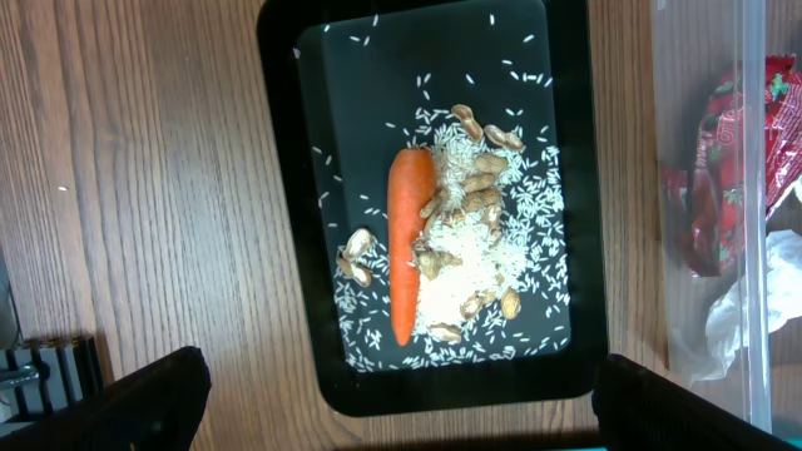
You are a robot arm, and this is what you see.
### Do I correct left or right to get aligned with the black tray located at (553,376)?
Right

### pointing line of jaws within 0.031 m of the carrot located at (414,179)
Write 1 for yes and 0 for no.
1

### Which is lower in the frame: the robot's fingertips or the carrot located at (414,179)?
The robot's fingertips

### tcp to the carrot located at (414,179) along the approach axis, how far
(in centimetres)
17.1 cm

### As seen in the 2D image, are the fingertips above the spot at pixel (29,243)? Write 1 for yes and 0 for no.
0

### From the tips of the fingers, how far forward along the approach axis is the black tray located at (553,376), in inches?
5.8 in

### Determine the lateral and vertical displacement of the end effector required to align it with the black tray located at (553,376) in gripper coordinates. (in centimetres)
Right 11.0 cm; down 15.5 cm

